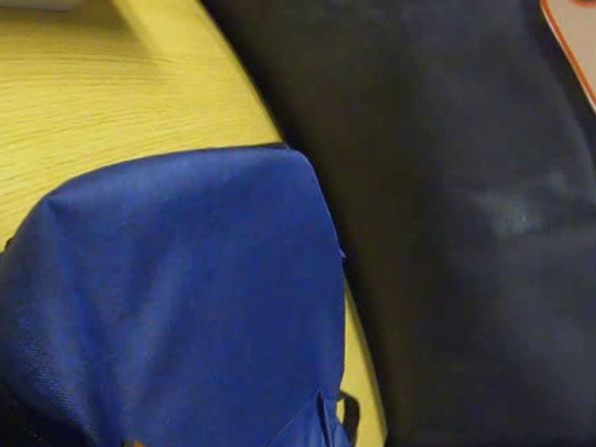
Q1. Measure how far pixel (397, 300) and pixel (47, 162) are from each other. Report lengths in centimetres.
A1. 42.2

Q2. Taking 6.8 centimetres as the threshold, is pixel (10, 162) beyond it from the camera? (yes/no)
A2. Yes

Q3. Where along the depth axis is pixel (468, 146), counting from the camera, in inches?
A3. 15.5

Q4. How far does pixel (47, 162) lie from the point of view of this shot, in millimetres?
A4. 171

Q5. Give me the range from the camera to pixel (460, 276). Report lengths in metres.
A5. 0.446

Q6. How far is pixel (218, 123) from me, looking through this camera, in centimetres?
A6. 36.0

